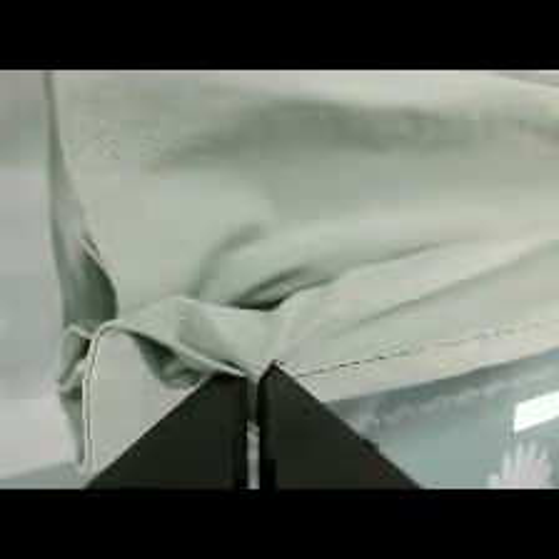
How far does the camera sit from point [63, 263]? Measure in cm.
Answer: About 23.8 cm.
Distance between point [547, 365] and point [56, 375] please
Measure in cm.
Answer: It's about 39.3 cm.
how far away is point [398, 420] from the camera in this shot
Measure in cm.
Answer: Point [398, 420] sits about 38.0 cm away.
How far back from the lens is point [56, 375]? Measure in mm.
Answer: Somewhere near 242 mm.
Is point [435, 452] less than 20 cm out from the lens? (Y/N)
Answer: N
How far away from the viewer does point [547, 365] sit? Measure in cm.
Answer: Its depth is about 48.0 cm.
